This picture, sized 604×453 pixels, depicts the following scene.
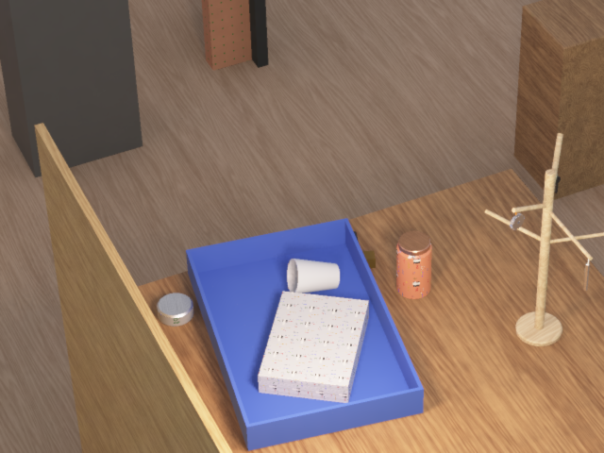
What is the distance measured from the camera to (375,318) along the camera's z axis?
15.009ft

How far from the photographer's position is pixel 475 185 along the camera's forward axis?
16.206 feet

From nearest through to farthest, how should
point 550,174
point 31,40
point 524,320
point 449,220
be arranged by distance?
point 550,174
point 524,320
point 449,220
point 31,40

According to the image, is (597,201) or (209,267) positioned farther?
(597,201)

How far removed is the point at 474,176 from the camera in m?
6.146

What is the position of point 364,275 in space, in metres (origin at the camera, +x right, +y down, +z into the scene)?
(0.148, 0.115, 4.628)

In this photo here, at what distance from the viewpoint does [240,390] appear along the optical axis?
4.410 meters

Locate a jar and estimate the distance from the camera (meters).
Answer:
[413,265], 4.552 meters

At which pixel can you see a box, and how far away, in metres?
[314,346], 4.430 metres

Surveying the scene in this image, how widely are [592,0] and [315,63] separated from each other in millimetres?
1134

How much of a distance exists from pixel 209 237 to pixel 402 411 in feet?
5.749

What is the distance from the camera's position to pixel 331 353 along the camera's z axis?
4.413 m

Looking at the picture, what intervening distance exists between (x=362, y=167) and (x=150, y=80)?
0.850 metres

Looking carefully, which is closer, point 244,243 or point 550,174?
point 550,174

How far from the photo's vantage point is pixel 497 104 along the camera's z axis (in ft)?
21.077

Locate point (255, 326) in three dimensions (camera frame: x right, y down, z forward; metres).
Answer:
(-0.109, 0.232, 4.566)

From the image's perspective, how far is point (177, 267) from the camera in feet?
19.232

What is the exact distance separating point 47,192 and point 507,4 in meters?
2.883

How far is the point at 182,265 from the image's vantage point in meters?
5.868
